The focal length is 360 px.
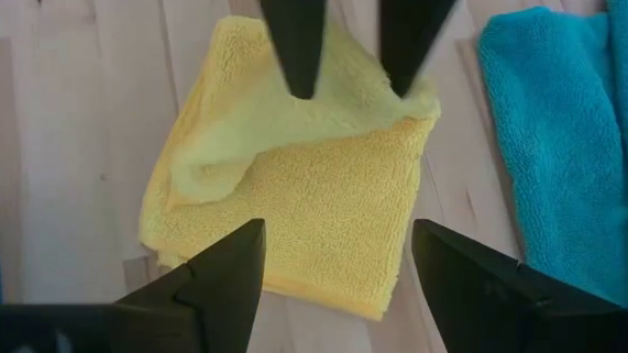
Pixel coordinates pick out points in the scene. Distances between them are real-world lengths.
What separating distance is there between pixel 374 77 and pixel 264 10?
0.145 feet

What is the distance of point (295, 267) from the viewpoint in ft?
0.692

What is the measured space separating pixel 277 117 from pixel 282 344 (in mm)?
137

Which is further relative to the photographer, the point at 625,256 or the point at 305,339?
the point at 625,256

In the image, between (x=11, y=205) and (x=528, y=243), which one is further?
(x=528, y=243)

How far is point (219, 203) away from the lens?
0.674 ft

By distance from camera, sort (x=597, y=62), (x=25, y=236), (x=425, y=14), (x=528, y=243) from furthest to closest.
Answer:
1. (x=597, y=62)
2. (x=528, y=243)
3. (x=25, y=236)
4. (x=425, y=14)

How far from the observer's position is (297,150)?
0.221m

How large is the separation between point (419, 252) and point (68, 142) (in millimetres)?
212

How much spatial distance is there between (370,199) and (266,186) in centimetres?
6.5

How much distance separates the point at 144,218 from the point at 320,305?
0.373ft

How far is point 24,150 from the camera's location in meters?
0.206

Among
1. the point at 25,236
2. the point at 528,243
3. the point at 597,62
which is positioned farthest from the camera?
the point at 597,62

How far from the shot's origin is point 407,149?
0.748 feet

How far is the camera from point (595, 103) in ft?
0.806

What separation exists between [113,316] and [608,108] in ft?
1.027

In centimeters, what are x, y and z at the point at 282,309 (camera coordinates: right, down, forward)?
(-1.9, 7.8, 21.0)

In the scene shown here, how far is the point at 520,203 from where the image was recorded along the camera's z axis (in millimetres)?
233

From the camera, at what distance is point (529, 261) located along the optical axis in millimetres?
230

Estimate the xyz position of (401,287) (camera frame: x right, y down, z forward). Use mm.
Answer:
(54, 68, 222)

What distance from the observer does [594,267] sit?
23.4 centimetres

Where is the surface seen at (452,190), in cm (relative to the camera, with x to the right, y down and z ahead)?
(9.1, 0.9, 23.8)
